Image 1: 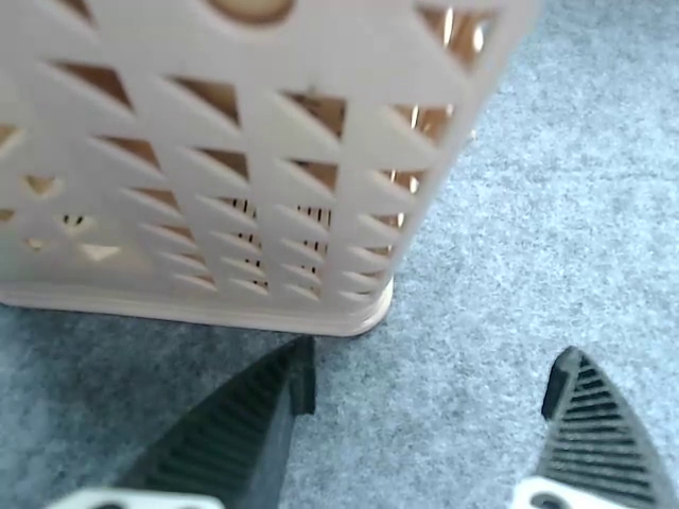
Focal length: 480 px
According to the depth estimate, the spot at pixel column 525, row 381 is 17 cm from the camera.
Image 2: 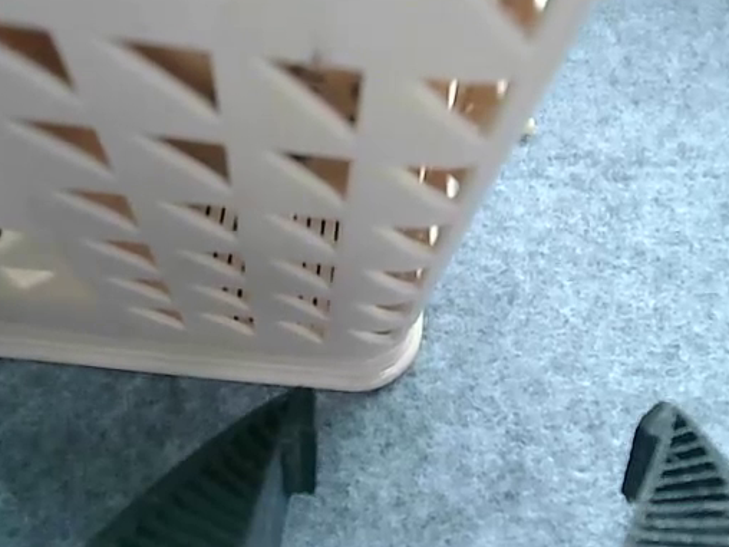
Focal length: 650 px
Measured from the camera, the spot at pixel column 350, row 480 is 16 cm away.
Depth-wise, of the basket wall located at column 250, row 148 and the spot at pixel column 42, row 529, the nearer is the basket wall located at column 250, row 148.
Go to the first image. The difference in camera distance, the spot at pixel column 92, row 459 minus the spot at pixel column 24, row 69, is 8 cm.
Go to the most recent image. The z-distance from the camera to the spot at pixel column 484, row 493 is 17 cm.
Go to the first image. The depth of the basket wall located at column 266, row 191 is 10 cm.
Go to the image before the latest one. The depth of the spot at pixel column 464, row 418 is 17 cm.
